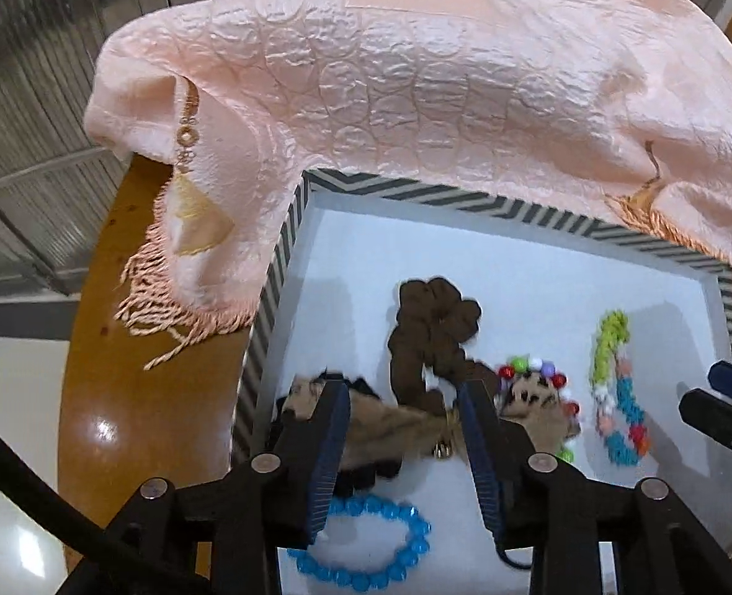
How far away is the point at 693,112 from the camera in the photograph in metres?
0.189

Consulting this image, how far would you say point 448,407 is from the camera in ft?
0.585

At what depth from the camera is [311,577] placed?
0.492 feet

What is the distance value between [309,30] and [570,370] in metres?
0.241

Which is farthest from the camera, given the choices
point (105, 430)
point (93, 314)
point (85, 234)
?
point (85, 234)

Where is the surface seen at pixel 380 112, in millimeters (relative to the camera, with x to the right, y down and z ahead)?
(7, -109, 206)

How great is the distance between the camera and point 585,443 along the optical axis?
0.181 m

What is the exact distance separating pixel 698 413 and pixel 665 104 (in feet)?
0.784

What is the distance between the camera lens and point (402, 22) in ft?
0.527

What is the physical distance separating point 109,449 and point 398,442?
0.561 feet

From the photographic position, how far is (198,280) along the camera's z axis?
0.637 feet

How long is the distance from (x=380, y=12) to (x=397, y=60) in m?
0.030

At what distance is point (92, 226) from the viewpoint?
2.578 ft

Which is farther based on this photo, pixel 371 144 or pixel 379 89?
pixel 371 144

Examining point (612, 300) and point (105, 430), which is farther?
point (612, 300)

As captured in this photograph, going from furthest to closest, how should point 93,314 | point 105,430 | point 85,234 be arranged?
point 85,234 > point 93,314 > point 105,430

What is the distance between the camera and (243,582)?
47mm

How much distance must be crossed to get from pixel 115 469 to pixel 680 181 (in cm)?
47.4

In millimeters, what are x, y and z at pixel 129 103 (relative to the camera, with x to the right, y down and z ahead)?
(-133, -104, 160)

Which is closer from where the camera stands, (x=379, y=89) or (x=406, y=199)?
(x=379, y=89)

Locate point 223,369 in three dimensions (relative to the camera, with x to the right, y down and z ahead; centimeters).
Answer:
(-8.0, 4.0, 20.0)

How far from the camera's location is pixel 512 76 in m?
0.172

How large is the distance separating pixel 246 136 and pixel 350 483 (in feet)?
0.620
